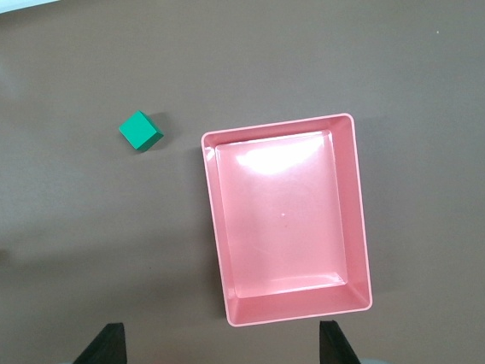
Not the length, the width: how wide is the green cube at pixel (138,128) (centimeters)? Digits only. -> 5.5
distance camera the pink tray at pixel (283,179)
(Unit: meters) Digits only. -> 0.619
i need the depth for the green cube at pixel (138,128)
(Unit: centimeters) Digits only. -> 56.9
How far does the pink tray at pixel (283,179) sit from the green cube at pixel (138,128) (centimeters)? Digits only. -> 27.3
